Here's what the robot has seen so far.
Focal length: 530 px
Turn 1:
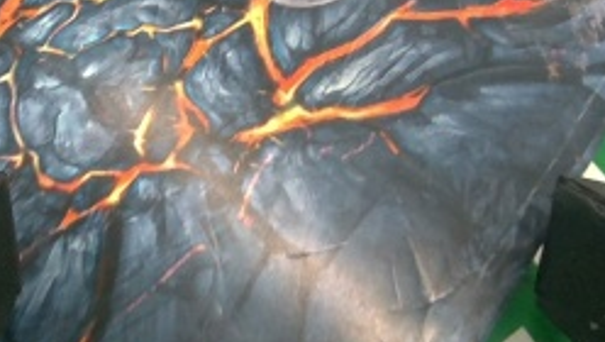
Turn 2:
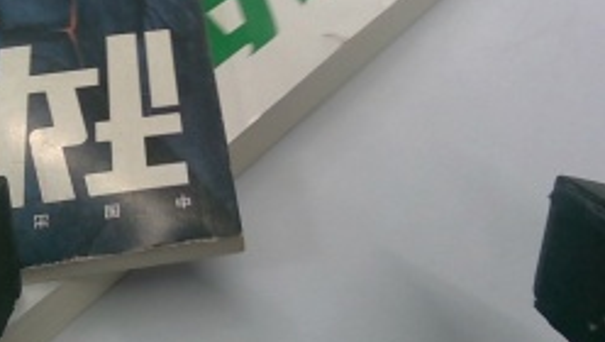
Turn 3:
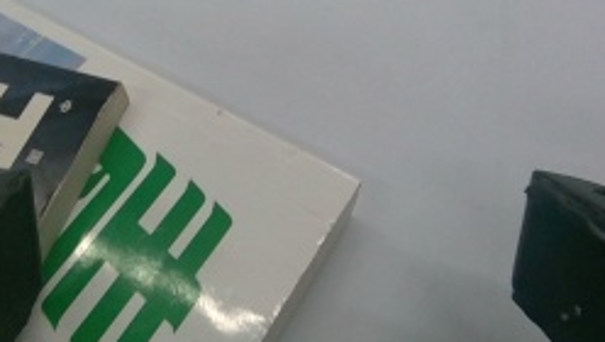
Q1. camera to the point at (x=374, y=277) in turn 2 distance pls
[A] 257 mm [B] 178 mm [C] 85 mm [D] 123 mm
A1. [D] 123 mm

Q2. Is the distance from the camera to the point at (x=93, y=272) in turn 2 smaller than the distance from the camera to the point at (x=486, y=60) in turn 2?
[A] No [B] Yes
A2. [B] Yes

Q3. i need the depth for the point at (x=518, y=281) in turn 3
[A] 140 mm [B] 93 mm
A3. [B] 93 mm

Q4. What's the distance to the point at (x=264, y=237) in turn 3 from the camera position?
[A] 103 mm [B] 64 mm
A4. [A] 103 mm

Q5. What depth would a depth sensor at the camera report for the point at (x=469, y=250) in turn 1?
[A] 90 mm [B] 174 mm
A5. [A] 90 mm

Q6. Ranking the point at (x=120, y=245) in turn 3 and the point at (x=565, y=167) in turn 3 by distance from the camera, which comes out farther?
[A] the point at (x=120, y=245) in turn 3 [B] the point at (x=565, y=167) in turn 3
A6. [B] the point at (x=565, y=167) in turn 3

